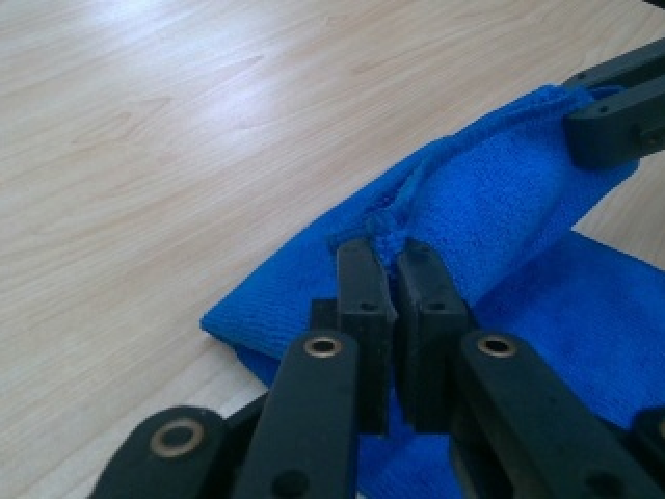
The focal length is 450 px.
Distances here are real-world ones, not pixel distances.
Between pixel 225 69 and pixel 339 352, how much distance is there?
0.27 m

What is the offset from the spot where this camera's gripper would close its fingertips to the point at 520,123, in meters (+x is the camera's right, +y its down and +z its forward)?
(0.051, -0.049, 0.034)

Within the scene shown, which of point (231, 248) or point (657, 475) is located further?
point (231, 248)

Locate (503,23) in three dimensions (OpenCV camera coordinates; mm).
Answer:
(135, -178, 352)

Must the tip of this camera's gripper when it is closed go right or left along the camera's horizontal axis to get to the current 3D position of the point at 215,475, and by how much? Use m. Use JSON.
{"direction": "left", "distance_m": 0.025}

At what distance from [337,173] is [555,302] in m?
0.12

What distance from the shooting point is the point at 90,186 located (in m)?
0.23

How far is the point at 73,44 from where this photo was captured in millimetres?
301

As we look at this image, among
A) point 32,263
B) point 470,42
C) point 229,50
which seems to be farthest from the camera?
point 470,42

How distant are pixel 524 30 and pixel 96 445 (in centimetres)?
38.5

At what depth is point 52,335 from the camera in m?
0.18

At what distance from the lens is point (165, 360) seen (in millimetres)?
178

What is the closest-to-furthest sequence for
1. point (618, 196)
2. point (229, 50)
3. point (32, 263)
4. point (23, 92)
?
point (32, 263) < point (618, 196) < point (23, 92) < point (229, 50)

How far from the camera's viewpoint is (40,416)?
16.4 cm

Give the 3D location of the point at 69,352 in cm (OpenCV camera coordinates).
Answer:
(-10.4, 4.1, 17.8)

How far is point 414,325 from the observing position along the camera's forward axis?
78 mm

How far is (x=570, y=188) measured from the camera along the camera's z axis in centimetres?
15.0

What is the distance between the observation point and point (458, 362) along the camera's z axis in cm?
7.1

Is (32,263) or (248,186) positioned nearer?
(32,263)

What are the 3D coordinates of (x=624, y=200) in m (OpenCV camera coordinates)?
(0.161, -0.027, 0.245)

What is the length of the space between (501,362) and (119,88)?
11.27 inches

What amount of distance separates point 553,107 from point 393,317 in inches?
4.25

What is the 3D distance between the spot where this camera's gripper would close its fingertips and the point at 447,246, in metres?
0.02

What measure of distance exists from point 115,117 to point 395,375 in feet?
0.80

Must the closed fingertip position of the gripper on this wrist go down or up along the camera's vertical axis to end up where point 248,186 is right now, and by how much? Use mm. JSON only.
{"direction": "up", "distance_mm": 40}

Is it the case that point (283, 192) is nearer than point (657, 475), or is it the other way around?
point (657, 475)

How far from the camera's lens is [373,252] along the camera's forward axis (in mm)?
103
